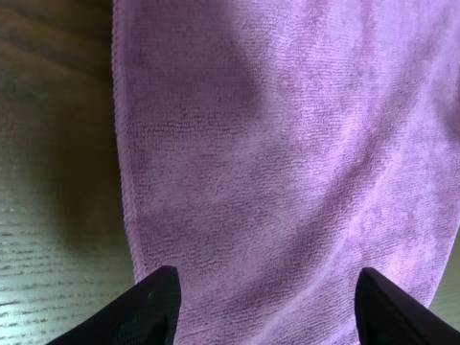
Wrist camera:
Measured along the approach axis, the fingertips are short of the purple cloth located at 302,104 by 4.5in.
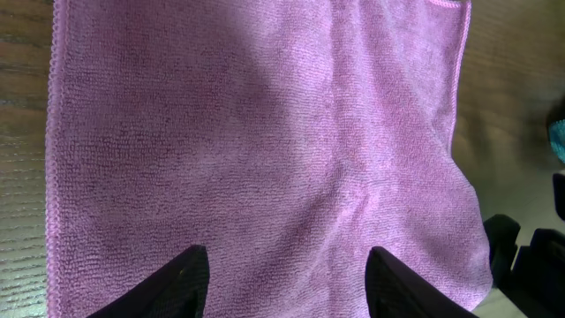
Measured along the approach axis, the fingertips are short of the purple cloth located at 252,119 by 3.6in.
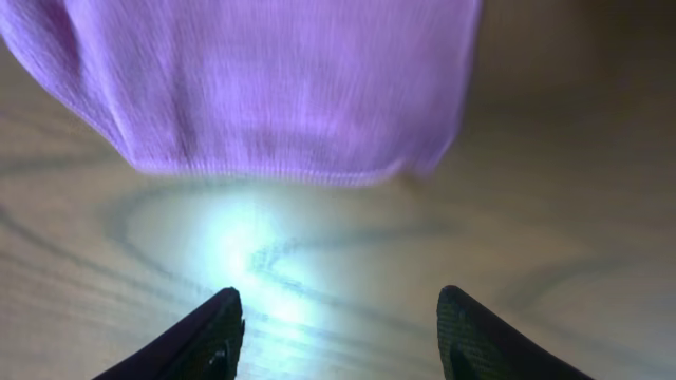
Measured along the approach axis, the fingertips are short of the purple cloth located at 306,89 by 4.7in.
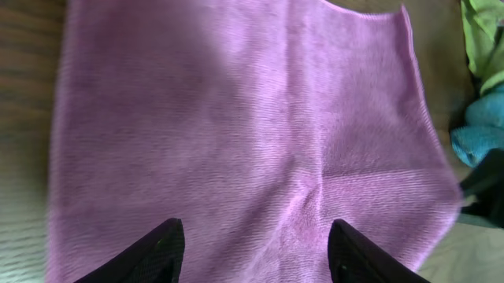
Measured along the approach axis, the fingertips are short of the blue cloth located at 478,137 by 10.4in.
